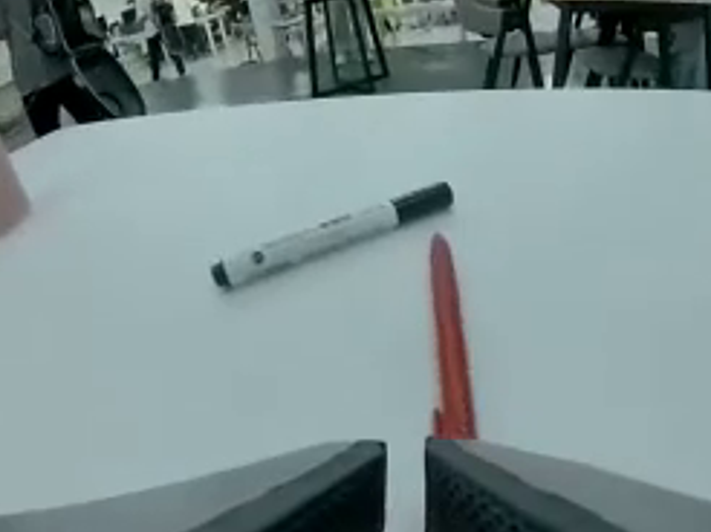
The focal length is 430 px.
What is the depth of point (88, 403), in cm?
16.8
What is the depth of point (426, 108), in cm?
43.8
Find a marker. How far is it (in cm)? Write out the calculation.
Position in the image: (333, 235)
Edge pixels: (212, 280), (451, 192)
Size in the image = √((451 − 212)² + (280 − 192)²) = 255 px
Real size ≈ 14.5 cm
Distance = focal length × real size / size in the image = 430 × 14.5 / 255 = 24.5 cm
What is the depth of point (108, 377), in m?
0.182
